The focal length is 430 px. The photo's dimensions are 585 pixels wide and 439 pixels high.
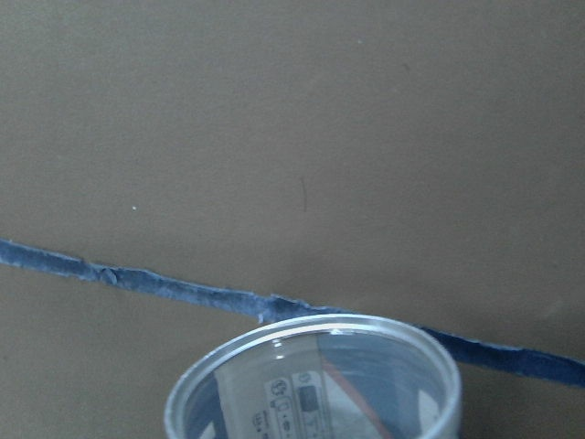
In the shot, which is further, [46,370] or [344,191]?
[46,370]

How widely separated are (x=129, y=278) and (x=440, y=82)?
4.89 inches

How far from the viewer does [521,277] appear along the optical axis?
140 millimetres

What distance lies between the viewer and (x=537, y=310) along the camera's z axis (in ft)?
0.462

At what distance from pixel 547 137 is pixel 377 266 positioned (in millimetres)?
66

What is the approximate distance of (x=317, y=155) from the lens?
0.456 feet

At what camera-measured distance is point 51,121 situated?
14.6cm

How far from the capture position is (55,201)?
15.1 cm

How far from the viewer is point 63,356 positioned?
16.2 cm

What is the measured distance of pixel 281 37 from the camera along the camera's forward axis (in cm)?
13.4

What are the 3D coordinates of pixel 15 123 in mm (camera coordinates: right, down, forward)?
(-96, -34, 147)

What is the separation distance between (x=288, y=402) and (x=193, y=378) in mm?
33

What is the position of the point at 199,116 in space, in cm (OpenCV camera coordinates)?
(-3.1, -3.5, 14.1)

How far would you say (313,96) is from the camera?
0.446 ft

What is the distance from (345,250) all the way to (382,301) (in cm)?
2.2

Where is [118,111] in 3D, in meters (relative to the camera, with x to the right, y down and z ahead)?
(-0.059, -0.037, 0.143)

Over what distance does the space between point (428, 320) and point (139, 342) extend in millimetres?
104

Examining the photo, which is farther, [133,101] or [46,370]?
[46,370]

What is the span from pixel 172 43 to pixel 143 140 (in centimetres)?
3.3

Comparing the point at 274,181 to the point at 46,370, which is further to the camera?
the point at 46,370

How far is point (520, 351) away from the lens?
0.472ft
